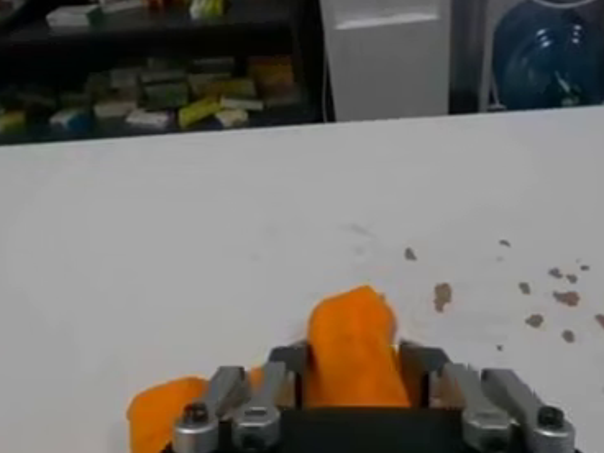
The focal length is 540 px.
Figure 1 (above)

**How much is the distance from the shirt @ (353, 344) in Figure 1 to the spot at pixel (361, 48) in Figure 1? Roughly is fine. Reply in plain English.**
Measured point to point, the shirt @ (353, 344) in Figure 1 and the spot at pixel (361, 48) in Figure 1 are 118 cm apart.

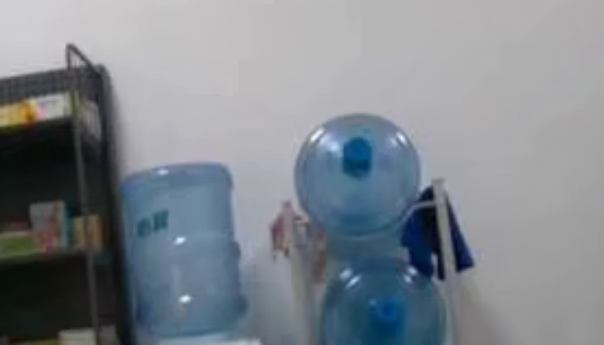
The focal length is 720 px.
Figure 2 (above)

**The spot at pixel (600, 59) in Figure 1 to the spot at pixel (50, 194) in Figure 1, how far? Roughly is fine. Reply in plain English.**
The 3D distance between the spot at pixel (600, 59) in Figure 1 and the spot at pixel (50, 194) in Figure 1 comes to 134 cm.

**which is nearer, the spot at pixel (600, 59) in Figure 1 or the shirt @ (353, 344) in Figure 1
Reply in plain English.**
Between the spot at pixel (600, 59) in Figure 1 and the shirt @ (353, 344) in Figure 1, the one more in the foreground is the shirt @ (353, 344) in Figure 1.

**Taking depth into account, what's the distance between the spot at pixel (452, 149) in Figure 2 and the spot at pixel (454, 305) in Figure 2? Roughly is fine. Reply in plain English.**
The distance separating the spot at pixel (452, 149) in Figure 2 and the spot at pixel (454, 305) in Figure 2 is roughly 57 cm.

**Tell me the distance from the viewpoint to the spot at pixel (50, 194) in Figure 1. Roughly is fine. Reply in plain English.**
Looking through the camera, the spot at pixel (50, 194) in Figure 1 is about 36 cm away.

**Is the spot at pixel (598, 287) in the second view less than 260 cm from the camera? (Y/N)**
Y

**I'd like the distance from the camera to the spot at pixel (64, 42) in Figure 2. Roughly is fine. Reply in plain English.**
The depth of the spot at pixel (64, 42) in Figure 2 is 202 cm.

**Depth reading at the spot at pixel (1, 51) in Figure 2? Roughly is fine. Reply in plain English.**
The spot at pixel (1, 51) in Figure 2 lies at roughly 201 cm from the camera.

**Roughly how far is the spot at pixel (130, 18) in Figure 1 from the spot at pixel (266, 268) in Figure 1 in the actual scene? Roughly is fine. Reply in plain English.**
The Euclidean distance from the spot at pixel (130, 18) in Figure 1 to the spot at pixel (266, 268) in Figure 1 measures 144 cm.

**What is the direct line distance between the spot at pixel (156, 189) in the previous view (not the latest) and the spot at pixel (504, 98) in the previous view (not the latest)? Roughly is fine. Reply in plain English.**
In the real scene, the spot at pixel (156, 189) in the previous view (not the latest) and the spot at pixel (504, 98) in the previous view (not the latest) are separated by 126 cm, point to point.

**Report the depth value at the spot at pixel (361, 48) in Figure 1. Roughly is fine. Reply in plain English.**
The depth at the spot at pixel (361, 48) in Figure 1 is 131 cm.

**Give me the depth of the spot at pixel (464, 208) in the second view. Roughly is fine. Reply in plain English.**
By my estimate, the spot at pixel (464, 208) in the second view is 200 cm from the camera.

